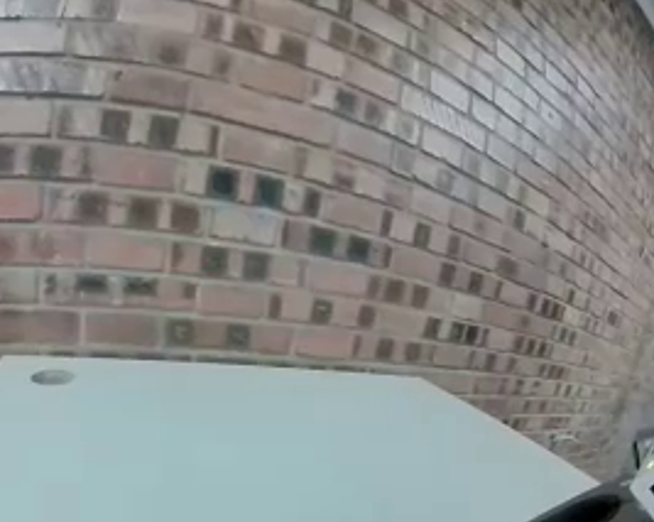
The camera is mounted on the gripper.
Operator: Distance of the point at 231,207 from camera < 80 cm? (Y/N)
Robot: Y.
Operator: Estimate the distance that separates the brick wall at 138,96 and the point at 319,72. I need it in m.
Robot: 0.295 m.
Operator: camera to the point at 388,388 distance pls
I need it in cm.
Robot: 64.7 cm.
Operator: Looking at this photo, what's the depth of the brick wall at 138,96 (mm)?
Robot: 507 mm.
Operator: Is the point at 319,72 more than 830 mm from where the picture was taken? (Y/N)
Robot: N.
